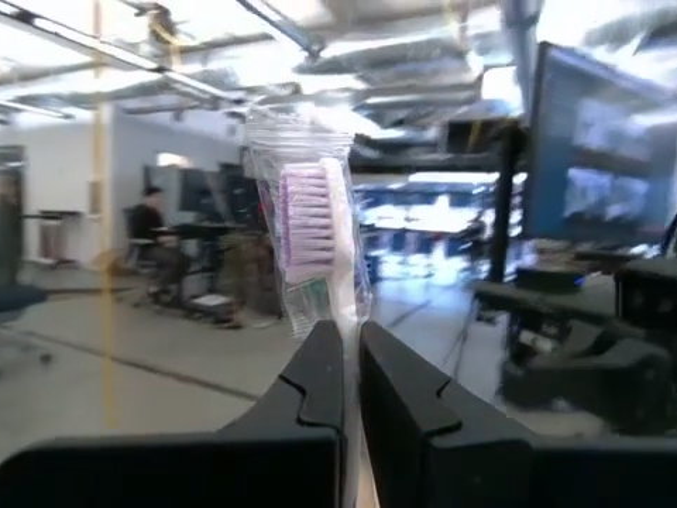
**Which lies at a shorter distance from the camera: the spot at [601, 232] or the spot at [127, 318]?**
spot at [601, 232]

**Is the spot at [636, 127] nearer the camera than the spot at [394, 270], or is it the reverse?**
spot at [636, 127]

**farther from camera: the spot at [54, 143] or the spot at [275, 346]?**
spot at [54, 143]

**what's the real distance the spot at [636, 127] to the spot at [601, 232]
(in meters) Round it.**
0.3

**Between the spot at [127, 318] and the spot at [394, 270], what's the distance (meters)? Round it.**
2.8

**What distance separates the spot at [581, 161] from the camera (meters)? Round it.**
1.1

